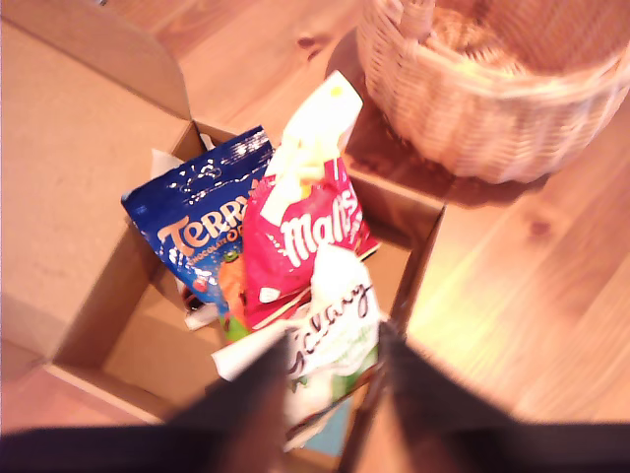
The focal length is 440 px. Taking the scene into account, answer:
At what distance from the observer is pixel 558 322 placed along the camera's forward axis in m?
0.335

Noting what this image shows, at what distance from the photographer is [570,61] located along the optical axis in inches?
14.76

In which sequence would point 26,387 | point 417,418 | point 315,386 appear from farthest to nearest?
point 26,387
point 315,386
point 417,418

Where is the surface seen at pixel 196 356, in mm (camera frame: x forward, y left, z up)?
(336, 94, -86)

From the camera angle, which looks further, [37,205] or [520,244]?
[520,244]

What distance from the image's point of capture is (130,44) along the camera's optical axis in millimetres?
299

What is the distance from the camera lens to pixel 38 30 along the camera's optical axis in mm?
303

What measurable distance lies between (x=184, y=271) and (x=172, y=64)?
13.9 cm

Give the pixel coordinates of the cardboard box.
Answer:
(90, 186)

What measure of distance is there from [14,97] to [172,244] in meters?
0.147

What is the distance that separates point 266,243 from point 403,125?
156 mm

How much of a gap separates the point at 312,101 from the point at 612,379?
0.286m

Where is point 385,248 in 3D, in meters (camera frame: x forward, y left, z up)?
(0.361, -0.052, -0.006)

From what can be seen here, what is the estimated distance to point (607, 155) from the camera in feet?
1.260

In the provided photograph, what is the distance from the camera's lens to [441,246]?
1.183 ft

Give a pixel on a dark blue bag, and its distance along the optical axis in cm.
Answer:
(202,232), 29.5 cm

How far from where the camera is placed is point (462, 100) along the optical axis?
0.287m

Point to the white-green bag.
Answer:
(331, 331)

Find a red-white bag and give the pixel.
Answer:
[300, 242]

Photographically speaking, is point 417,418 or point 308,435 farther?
point 308,435

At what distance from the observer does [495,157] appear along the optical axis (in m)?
0.321
